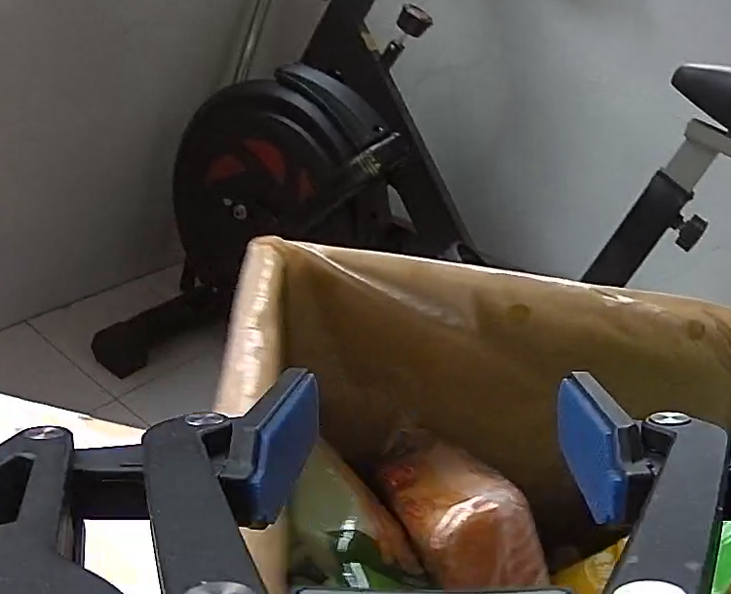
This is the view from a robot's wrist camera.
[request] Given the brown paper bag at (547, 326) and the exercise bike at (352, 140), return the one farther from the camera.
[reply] The exercise bike is the more distant one.
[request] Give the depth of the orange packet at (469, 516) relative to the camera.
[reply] 9.8 in from the camera.
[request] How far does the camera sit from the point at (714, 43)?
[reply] Its depth is about 41.9 in.
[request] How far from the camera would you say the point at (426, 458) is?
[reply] Maybe 11.7 in.
